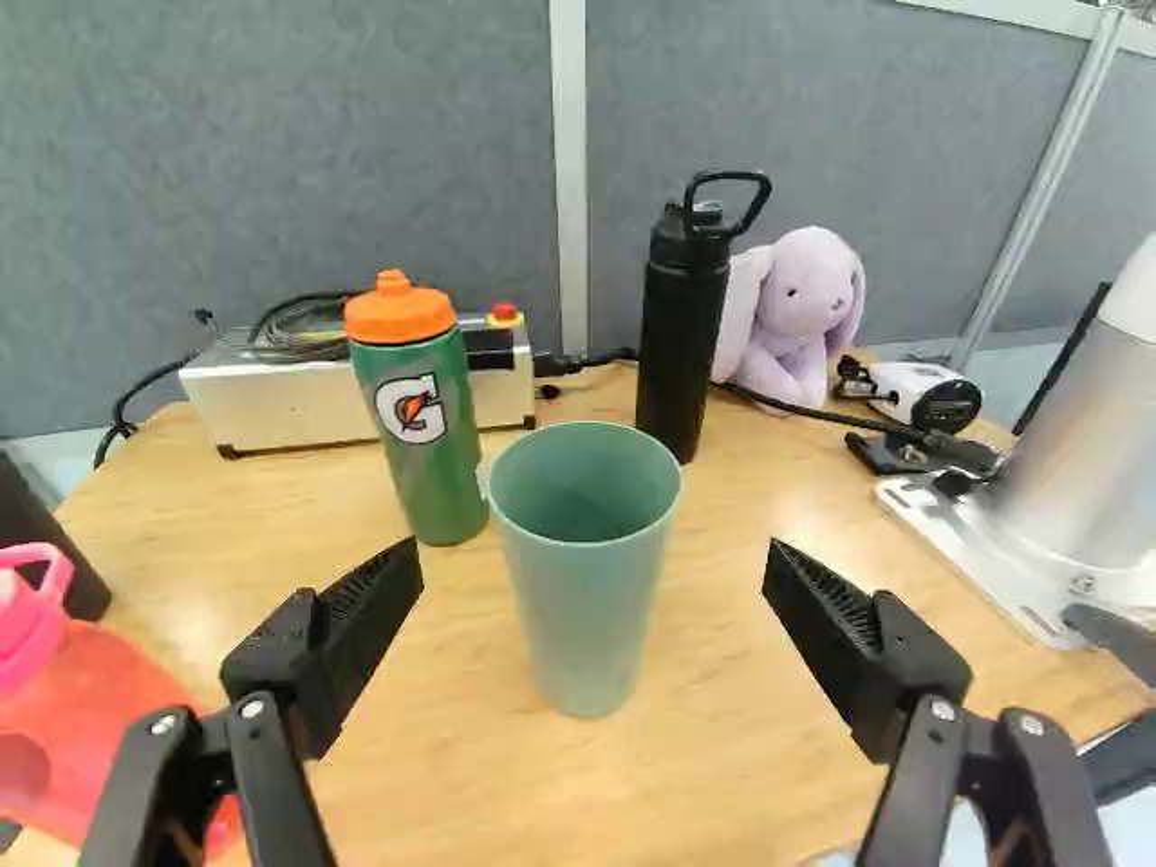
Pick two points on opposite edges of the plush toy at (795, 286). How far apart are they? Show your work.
True span ≈ 19.6 cm
Edges: (774, 396), (808, 226)
Span in pixels = sqrt((808 - 774)^2 + (396 - 226)^2) = 173 px
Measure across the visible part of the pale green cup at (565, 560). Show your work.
True span ≈ 15.7 cm
Edges: (537, 681), (599, 421)
Span in pixels = sqrt((599 - 537)^2 + (681 - 421)^2) = 267 px
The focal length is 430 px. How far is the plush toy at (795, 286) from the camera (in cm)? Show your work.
Depth = focal length * true span / span in pixels = 430 * 19.6 / 173 = 48.7 cm
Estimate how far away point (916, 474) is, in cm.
45.6
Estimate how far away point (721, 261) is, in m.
0.34
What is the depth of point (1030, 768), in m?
0.09
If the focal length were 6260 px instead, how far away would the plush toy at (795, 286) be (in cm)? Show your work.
Depth = focal length * true span / span in pixels = 6260 * 19.6 / 173 = 709.2 cm
